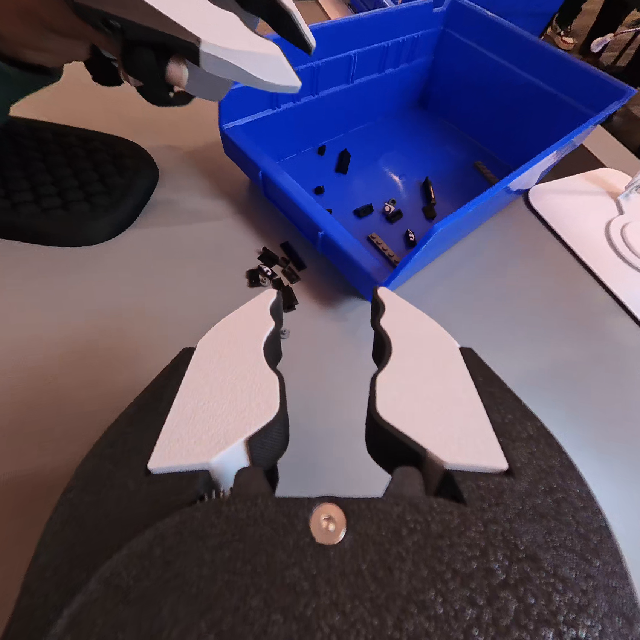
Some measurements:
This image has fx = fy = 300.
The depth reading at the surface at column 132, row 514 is 56 millimetres.
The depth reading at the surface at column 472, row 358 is 88 millimetres.
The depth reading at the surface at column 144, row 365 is 214 millimetres.
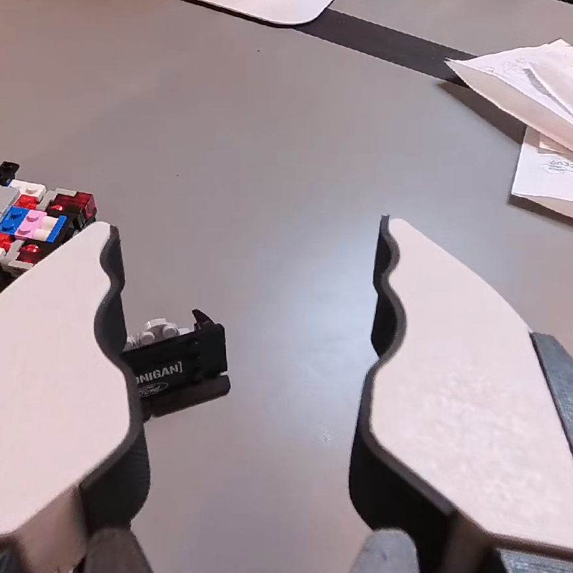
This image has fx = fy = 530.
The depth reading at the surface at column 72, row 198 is 237 millimetres.
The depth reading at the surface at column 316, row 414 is 212 millimetres.
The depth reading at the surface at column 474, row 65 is 365 millimetres.
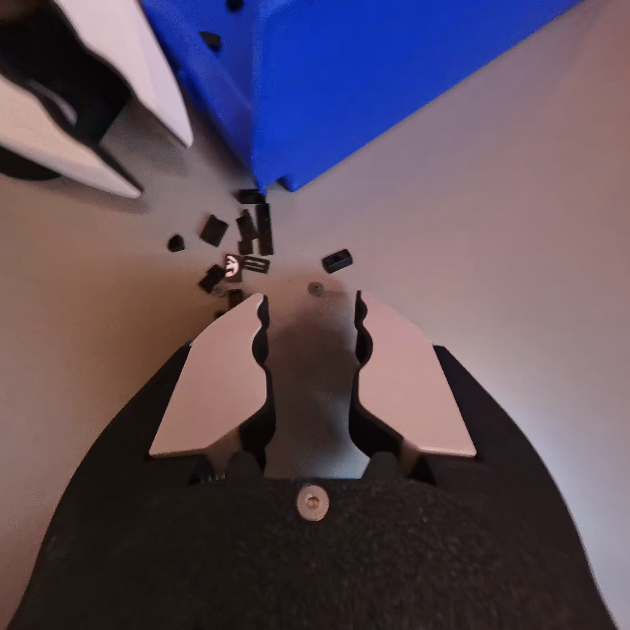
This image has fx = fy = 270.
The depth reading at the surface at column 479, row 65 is 165 millimetres.
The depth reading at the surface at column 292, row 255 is 164 millimetres.
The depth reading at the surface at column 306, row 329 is 158 millimetres.
